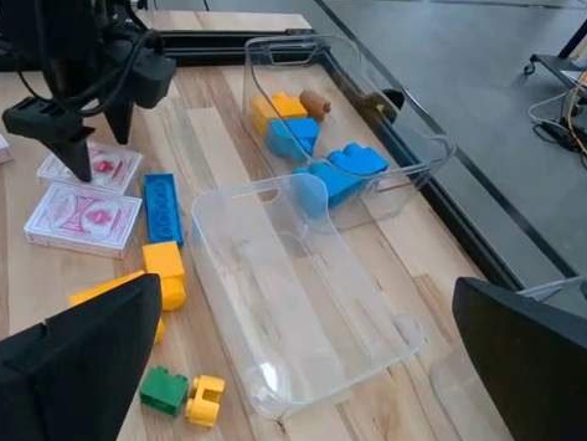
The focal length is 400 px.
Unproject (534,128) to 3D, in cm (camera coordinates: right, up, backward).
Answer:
(153.9, 58.8, -266.9)

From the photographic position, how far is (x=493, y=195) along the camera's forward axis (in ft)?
6.908

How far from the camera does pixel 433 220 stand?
540 mm

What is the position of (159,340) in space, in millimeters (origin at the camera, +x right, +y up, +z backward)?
(-117, -105, -346)

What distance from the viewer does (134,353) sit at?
0.089 meters

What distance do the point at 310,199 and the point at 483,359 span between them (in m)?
0.343

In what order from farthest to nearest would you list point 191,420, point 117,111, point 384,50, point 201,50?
point 384,50 > point 201,50 > point 117,111 > point 191,420

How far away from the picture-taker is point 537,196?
86.88 inches

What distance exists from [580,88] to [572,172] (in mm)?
791

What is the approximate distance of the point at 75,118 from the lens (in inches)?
13.18

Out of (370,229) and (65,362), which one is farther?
(370,229)

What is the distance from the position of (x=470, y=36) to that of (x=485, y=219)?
211.4cm

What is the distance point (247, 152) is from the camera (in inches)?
20.97

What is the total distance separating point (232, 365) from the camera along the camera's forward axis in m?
0.352

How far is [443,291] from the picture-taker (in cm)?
46.8

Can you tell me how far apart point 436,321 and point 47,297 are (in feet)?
1.257

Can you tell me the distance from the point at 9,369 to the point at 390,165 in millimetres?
571

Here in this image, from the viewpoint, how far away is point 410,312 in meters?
0.438

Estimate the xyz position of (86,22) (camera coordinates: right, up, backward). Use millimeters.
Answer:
(-148, 141, -280)

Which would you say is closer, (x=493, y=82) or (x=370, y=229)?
(x=370, y=229)

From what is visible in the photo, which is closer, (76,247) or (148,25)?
(76,247)

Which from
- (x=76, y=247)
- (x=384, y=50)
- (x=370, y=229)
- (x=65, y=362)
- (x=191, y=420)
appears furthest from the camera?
(x=384, y=50)
